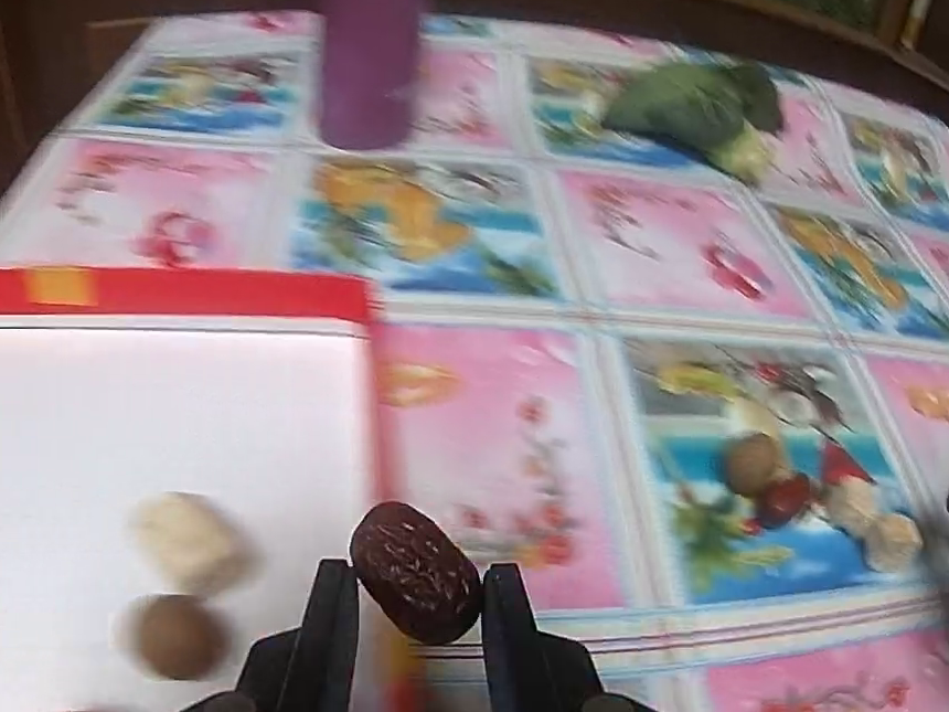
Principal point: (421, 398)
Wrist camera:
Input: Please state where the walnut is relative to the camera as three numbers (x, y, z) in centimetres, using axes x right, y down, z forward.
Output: -6.1, 5.7, 15.6
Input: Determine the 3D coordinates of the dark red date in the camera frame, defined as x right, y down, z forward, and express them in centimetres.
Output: 0.0, 2.9, 11.9
